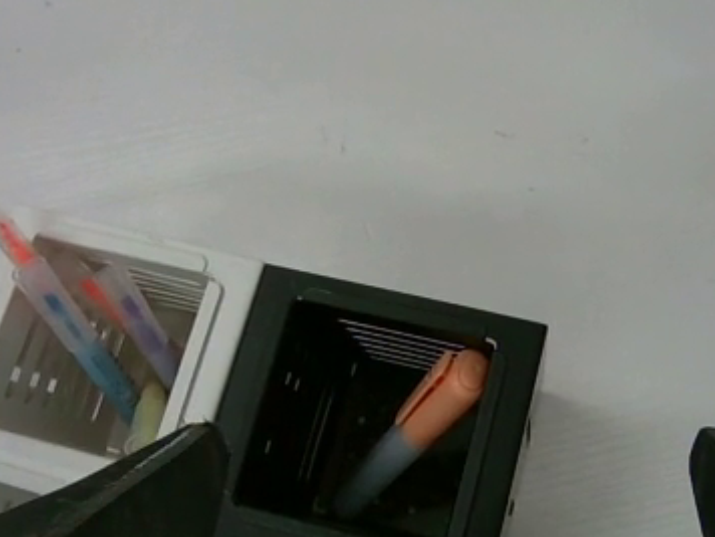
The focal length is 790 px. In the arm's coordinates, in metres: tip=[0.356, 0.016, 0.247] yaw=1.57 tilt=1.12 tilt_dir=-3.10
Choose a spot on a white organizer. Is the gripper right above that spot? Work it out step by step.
White organizer: at (55, 417)
Spot straight below the gripper: (488, 489)
Error right in the picture ≈ -0.188 m
Error up in the picture ≈ 0.034 m
Picture right, in the arm's axes = (cos(yaw), sin(yaw)) = (cos(1.57), sin(1.57)) = (0.001, 1.000)
Picture up, in the arm's axes = (-sin(yaw), cos(yaw)) = (-1.000, 0.001)
Move = error right × picture right + error up × picture up = -0.188 × (0.001, 1.000) + 0.034 × (-1.000, 0.001) = (-0.034, -0.188) m
New position = tip + move = (0.356, 0.016) + (-0.034, -0.188) = (0.322, -0.172) m
Distance to move = √((-0.034)² + (-0.188)²) = 0.191 m
Lined up (within 0.02 m)? 0.191 ≥ 0.02, so no
